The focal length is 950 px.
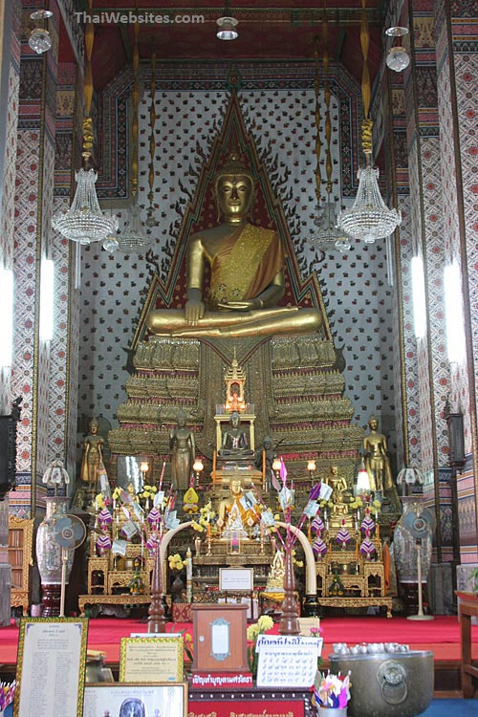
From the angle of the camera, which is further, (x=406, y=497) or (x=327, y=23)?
(x=327, y=23)

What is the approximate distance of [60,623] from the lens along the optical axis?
331 centimetres

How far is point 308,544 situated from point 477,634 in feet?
5.18

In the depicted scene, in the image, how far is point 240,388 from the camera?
1123 centimetres

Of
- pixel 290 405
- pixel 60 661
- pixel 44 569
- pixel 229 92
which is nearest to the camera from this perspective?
pixel 60 661

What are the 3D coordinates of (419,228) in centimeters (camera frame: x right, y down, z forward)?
(196, -142, 1040)

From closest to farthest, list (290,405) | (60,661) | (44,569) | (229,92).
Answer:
(60,661)
(44,569)
(290,405)
(229,92)

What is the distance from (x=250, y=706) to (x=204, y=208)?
1089 cm

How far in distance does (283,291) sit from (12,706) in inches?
381

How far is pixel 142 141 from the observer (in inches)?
548

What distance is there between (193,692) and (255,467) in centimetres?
720

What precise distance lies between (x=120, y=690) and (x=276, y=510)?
7006 mm

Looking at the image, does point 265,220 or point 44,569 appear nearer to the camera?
point 44,569

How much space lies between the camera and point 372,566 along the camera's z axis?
351 inches

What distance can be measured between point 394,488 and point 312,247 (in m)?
4.05

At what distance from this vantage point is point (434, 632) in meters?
6.85

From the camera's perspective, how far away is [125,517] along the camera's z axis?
946cm

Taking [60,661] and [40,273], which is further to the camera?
[40,273]

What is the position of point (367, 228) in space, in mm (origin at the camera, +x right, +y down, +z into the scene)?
(1246, -1264, 9250)

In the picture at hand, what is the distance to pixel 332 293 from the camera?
526 inches

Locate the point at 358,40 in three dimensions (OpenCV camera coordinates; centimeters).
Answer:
(163, -431, 1294)

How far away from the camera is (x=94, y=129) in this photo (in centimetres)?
1368

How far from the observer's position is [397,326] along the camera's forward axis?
11.5m
